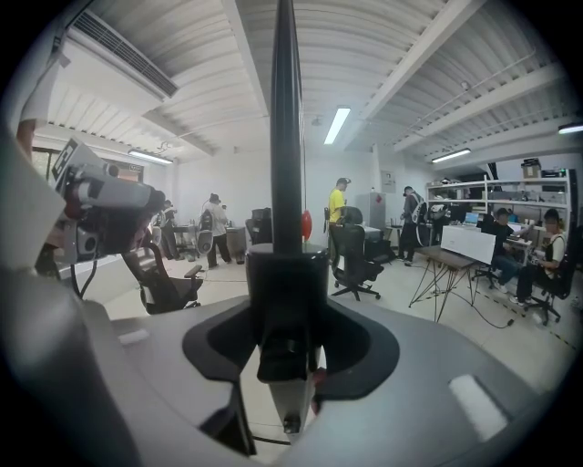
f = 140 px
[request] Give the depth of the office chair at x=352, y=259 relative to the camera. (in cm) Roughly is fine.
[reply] 134
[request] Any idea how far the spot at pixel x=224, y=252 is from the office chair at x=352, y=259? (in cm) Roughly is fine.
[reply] 254
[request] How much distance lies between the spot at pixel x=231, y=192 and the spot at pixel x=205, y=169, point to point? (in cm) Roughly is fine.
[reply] 110
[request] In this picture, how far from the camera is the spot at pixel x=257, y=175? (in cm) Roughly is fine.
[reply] 326
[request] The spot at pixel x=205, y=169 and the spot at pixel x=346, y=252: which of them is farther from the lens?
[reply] spot at pixel x=205, y=169
